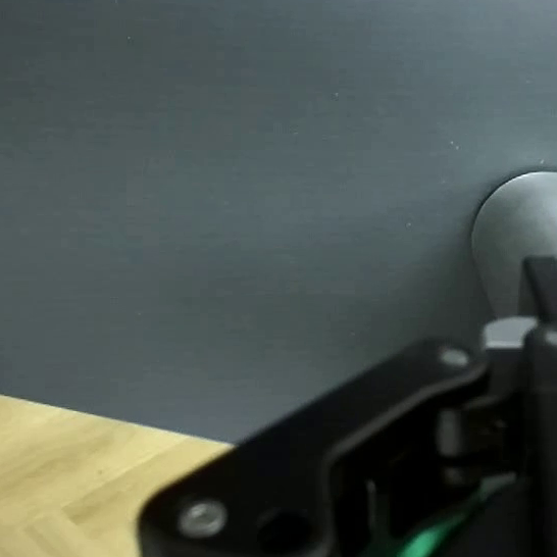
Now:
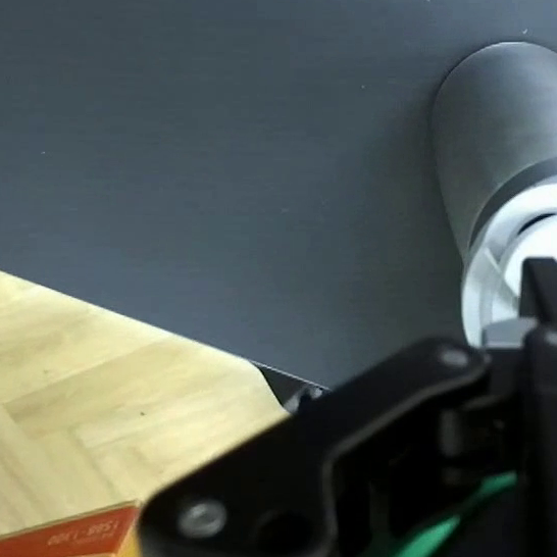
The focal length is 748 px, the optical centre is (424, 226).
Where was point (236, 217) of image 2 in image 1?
[310, 346]
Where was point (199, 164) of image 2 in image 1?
[275, 306]
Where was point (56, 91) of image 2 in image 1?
[148, 262]
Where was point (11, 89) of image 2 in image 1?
[110, 265]
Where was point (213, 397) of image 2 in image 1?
hidden
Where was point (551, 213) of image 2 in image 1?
out of view
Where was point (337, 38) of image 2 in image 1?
[383, 187]
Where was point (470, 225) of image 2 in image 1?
hidden
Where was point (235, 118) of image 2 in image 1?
[302, 264]
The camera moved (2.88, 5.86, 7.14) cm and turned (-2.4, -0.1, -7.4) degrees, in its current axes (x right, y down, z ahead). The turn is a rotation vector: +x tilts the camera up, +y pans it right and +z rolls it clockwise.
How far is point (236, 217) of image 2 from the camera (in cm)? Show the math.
Match in image 1: (310, 346)
Lens distortion: small
Corrected for the turn = (310, 346) rotated by (2.4, 0.1, 7.4) degrees = (300, 299)
Shift in y = 299 - 217 = 82 px
Pixels from centre = 299 - 226 = 73 px
Depth = (focal length * move down - pixels from centre * move ahead) / shift = (748 * 5.86 - 73 * 7.14) / 82 = (4383.28 - 521.22) / 82 = 3862.06 / 82 = 47.1 cm
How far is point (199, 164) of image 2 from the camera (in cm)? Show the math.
Match in image 1: (275, 306)
Lens distortion: small
Corrected for the turn = (275, 306) rotated by (2.4, 0.1, 7.4) degrees = (270, 255)
Shift in y = 255 - 164 = 91 px
Pixels from centre = 255 - 226 = 29 px
Depth = (focal length * move down - pixels from centre * move ahead) / shift = (748 * 5.86 - 29 * 7.14) / 91 = (4383.28 - 207.06) / 91 = 4176.22 / 91 = 45.9 cm
